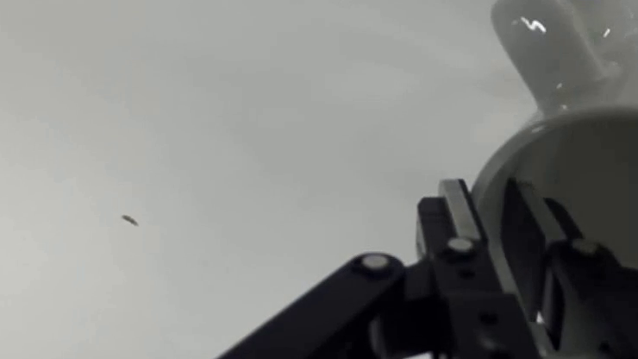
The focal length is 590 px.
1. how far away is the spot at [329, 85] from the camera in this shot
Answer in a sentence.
The camera is 24.4 centimetres from the spot at [329, 85].
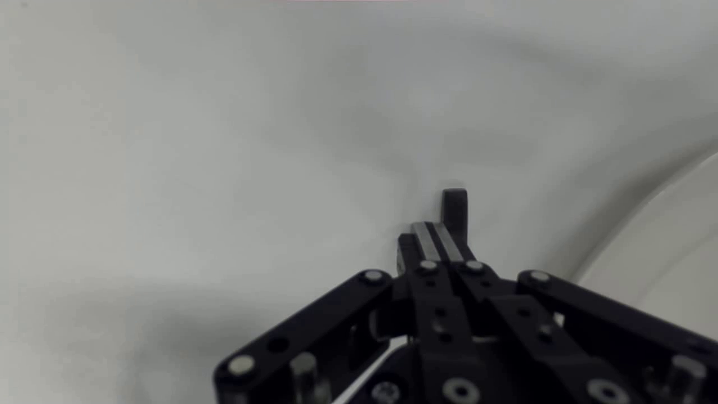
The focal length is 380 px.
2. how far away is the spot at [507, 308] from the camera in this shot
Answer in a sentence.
The camera is 9.8 centimetres from the spot at [507, 308].
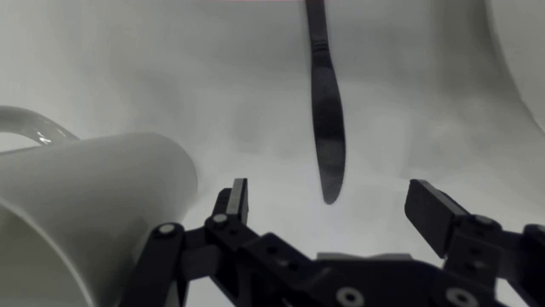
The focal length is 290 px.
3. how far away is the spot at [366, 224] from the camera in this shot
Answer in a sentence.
The camera is 18.0 centimetres from the spot at [366, 224].
